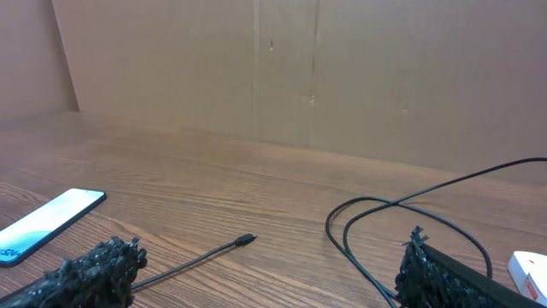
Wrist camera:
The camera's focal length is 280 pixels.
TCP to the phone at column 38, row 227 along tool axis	233 millimetres
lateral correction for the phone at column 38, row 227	left
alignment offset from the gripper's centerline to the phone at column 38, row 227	left: 327 millimetres; down: 184 millimetres
